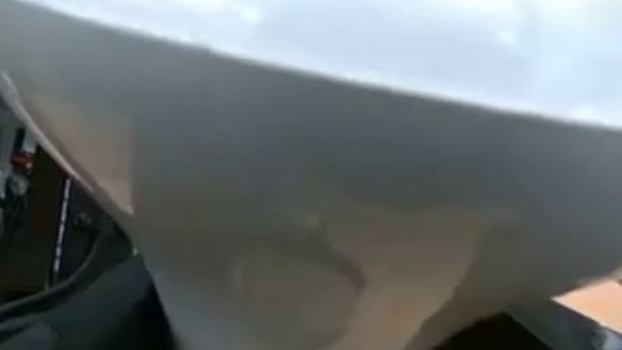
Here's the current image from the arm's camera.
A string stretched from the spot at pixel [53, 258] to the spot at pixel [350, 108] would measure 0.311 meters.
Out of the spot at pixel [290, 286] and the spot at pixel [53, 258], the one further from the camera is the spot at pixel [53, 258].
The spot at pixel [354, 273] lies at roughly 0.062 meters from the camera.
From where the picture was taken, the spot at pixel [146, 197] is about 0.060 meters away.
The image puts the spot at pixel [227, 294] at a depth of 0.068 meters.
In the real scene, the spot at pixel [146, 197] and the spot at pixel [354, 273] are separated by 0.022 meters, point to point.
